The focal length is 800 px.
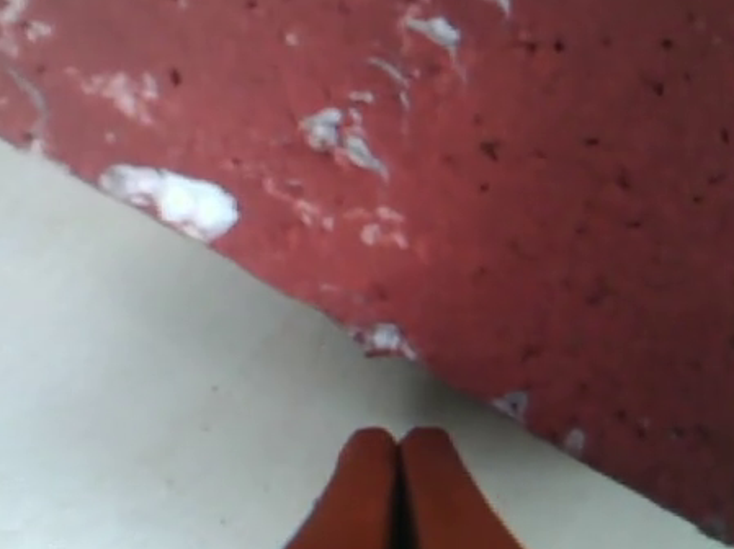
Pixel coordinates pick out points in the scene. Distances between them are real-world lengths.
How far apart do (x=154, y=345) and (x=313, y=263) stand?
2.33 inches

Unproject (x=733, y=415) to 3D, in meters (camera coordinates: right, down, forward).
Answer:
(0.048, 0.019, 0.106)

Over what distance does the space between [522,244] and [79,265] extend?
0.270 feet

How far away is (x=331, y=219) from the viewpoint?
0.323 feet

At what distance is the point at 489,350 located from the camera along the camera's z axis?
0.334 feet

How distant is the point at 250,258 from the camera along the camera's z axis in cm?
9.8

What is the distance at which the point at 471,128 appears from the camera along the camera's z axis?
0.329ft

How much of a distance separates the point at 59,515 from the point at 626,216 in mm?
110

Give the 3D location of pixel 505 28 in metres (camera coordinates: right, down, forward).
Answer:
(0.017, -0.031, 0.100)

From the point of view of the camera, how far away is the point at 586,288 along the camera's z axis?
10.3 centimetres

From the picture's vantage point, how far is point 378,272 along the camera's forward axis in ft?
0.33

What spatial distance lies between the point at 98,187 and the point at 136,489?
0.07 metres

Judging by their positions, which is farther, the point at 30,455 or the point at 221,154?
the point at 30,455

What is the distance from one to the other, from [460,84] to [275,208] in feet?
0.09

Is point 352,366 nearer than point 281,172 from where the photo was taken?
No

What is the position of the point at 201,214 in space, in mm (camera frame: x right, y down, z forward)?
(-20, -7, 96)

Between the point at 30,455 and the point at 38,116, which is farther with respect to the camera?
the point at 30,455

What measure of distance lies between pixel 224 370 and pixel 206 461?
0.02 metres

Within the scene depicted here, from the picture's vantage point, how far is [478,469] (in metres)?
0.15

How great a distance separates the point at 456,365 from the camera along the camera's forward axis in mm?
101

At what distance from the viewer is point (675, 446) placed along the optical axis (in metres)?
0.10
